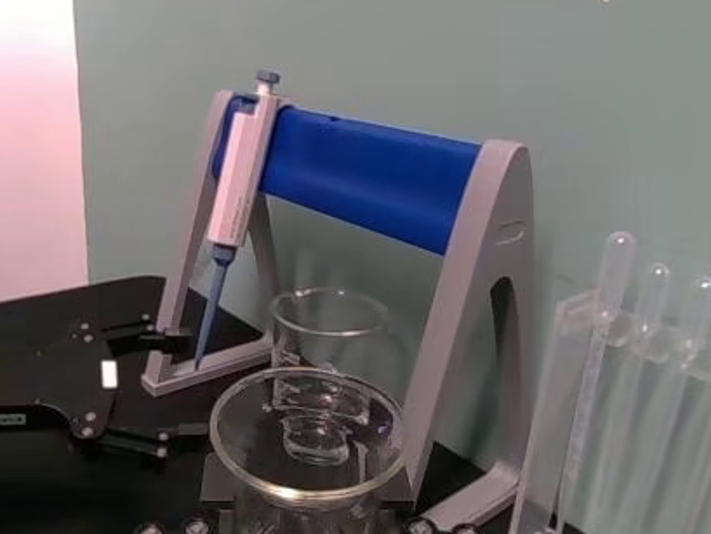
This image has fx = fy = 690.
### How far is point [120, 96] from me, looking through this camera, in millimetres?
Relative to the camera, point [120, 96] sits at a depth of 917 millimetres.

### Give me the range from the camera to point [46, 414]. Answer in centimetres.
Seen from the camera, point [46, 414] lies at a depth of 36.5 centimetres.

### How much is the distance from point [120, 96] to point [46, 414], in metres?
The distance from point [120, 96] to point [46, 414] is 0.657 metres.

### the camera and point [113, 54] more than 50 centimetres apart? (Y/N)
Y

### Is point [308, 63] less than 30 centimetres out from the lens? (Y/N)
N

